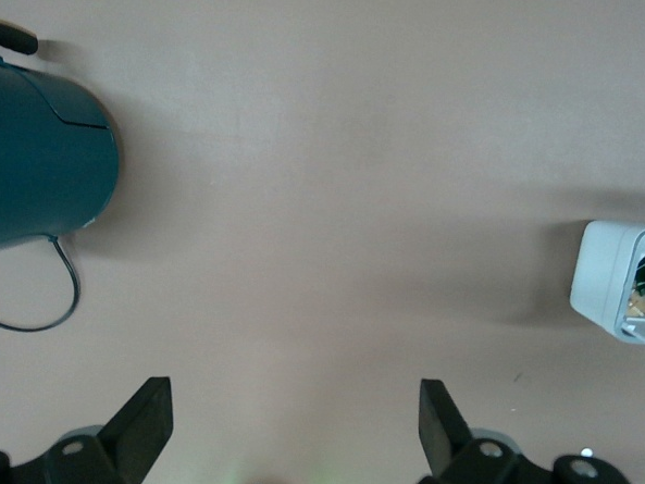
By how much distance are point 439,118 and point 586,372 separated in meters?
0.47

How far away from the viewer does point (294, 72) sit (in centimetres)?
59.9

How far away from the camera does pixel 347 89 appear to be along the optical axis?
1.974 feet

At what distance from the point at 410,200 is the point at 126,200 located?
42.8cm

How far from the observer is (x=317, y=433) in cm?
69.8

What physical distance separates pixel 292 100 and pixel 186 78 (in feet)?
0.51

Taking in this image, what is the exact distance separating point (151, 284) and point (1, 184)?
0.28 metres

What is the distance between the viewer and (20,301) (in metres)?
0.67

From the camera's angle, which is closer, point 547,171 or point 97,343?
point 547,171

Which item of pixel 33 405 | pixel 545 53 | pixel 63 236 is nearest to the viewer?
pixel 545 53

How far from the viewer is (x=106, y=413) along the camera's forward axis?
701 mm

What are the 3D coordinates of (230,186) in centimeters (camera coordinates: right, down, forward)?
(-13.8, -8.3, 62.9)

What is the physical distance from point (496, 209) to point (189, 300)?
1.608ft

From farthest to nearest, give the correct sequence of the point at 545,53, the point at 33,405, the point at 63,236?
1. the point at 33,405
2. the point at 63,236
3. the point at 545,53

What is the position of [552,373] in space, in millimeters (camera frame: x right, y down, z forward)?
(370, 212, 672)

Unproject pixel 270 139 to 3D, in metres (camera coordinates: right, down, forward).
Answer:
(-0.076, -0.149, 0.616)

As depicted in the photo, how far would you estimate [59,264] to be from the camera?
0.66 m

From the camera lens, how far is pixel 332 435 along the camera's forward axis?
27.48 inches

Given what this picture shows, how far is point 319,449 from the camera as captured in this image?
2.307 feet

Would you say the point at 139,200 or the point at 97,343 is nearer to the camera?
the point at 139,200

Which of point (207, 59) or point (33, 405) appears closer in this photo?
point (207, 59)

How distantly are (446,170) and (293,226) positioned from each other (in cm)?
24.1

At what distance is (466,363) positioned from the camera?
26.41 inches
